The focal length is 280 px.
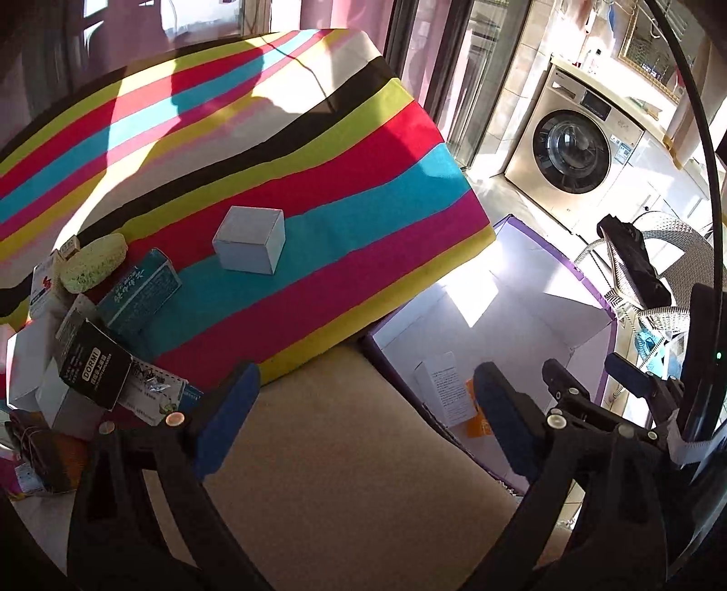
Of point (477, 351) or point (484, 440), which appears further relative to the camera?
point (477, 351)

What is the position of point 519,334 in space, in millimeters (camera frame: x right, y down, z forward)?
(236, 79, 384)

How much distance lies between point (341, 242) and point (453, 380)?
0.196 metres

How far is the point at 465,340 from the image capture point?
1.200ft

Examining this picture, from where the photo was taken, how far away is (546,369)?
6.53 inches

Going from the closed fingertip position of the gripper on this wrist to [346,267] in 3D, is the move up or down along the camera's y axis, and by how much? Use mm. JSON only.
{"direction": "up", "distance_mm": 47}

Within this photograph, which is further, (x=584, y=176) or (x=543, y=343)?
(x=584, y=176)

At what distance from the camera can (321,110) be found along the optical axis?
1.017 feet

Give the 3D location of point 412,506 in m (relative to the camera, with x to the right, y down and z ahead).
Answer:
(0.024, 0.116, 0.110)

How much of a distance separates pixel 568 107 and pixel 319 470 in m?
1.709

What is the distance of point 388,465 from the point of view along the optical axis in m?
0.130

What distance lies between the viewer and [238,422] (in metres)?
0.081

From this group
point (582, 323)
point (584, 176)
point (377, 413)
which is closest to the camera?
point (377, 413)

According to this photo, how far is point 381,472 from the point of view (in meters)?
0.126

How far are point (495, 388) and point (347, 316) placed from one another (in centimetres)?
12.6

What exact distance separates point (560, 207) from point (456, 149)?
2.301 feet

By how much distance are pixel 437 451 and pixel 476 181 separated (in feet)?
5.322

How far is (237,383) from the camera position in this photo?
8.7 cm

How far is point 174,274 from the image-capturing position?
17.4 centimetres

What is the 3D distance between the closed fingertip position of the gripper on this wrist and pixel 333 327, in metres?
0.066

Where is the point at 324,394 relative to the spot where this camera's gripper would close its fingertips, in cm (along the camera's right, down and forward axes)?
(-2.7, 3.6, 3.6)

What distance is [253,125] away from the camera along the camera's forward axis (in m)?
0.317

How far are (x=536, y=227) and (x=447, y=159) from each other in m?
1.360

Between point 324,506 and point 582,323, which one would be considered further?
point 582,323

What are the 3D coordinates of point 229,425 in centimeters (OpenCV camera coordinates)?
(-4.5, 4.7, 7.5)

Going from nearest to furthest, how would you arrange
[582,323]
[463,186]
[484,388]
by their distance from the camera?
[484,388] < [463,186] < [582,323]

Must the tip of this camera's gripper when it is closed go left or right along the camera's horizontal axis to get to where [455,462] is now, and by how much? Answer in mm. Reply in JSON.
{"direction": "right", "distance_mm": 53}
